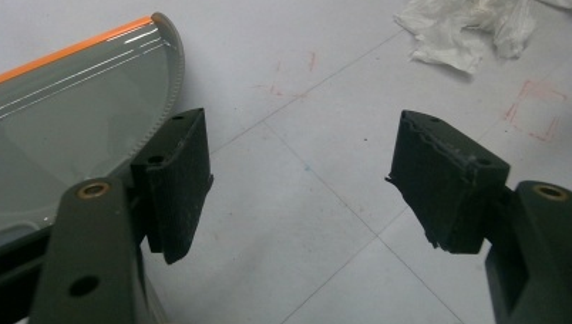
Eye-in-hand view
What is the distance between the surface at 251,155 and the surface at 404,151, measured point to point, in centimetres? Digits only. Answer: 9.6
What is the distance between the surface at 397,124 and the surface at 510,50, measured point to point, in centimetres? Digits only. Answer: 11.0
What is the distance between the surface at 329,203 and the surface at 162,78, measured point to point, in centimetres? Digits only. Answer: 14.0
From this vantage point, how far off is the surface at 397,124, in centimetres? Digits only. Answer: 18.7
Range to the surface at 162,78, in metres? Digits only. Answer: 0.208
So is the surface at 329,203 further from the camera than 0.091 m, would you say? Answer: Yes.
